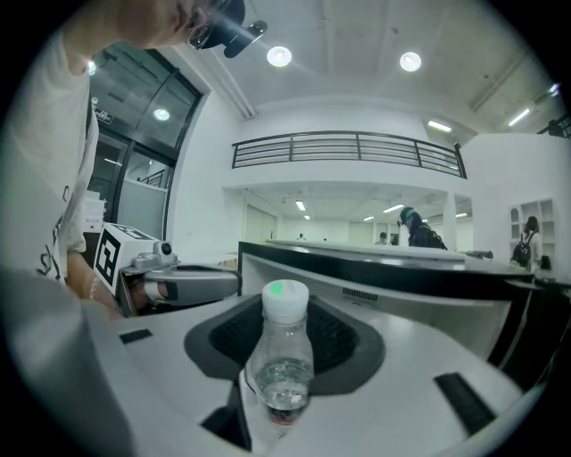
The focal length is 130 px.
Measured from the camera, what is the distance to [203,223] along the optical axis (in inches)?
104.29

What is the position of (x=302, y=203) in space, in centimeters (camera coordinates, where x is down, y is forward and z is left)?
(-78.9, 411.6, -44.4)

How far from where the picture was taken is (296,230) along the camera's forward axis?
7079mm

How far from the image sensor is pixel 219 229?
317.1cm

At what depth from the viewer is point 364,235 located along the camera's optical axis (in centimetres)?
647.9

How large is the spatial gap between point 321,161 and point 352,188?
48.56 inches

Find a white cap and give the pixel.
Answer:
(286,303)

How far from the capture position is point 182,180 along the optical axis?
2.04m

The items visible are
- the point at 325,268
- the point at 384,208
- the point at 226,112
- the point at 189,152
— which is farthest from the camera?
the point at 384,208

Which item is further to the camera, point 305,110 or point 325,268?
point 305,110

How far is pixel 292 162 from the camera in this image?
2730mm

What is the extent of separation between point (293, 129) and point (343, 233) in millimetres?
5243

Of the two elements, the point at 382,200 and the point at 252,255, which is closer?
the point at 252,255

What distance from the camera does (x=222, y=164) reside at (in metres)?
3.02

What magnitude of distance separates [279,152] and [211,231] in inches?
99.38

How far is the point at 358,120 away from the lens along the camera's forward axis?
266.4cm

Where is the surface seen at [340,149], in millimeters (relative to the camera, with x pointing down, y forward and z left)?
(-1833, 2693, -1207)

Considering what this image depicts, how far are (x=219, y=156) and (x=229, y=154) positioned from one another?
458 millimetres
